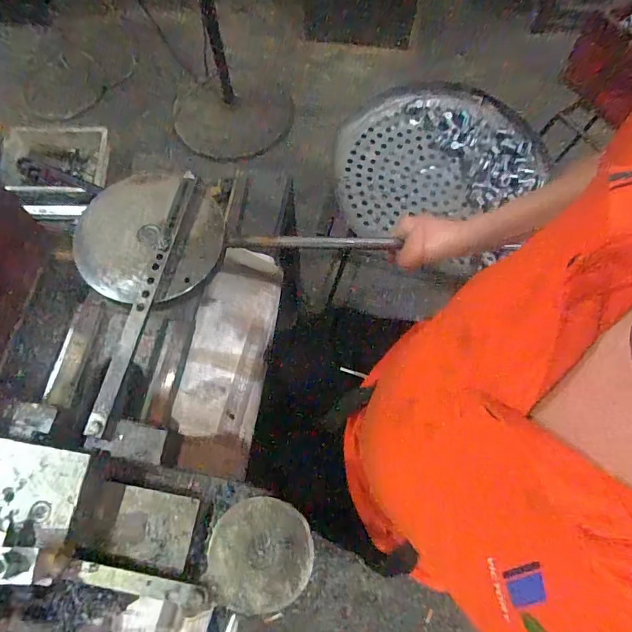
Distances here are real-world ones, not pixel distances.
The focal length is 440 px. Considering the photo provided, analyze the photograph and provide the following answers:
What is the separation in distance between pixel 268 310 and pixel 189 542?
352mm

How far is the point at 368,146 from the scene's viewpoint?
2.688 ft

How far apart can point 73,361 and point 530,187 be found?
2.604ft

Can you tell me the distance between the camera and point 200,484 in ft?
1.541

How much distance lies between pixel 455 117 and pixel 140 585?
0.891 m

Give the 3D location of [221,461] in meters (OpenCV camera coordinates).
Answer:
(-0.133, 0.206, 0.621)

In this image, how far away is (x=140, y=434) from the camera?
0.492 m

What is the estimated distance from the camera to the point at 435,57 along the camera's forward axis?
856 millimetres

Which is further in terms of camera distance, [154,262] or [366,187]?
[366,187]

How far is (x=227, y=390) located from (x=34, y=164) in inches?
21.21

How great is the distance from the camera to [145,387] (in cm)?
52.6

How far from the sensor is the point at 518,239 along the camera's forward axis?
0.518m

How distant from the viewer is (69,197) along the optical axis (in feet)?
2.458

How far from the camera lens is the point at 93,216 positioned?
0.584 m

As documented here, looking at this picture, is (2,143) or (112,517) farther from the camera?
(2,143)

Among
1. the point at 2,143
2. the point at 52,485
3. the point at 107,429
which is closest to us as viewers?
the point at 52,485

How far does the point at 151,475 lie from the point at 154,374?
120mm

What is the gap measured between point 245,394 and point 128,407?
0.183 metres

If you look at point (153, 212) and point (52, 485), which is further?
point (153, 212)

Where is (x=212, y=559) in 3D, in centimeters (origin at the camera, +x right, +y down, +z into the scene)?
(-9.9, 23.3, 41.9)

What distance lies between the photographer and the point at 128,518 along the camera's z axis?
0.441 metres

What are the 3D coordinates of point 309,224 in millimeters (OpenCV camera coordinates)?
(-11, -163, 780)

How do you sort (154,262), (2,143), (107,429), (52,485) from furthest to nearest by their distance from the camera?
(2,143)
(154,262)
(107,429)
(52,485)
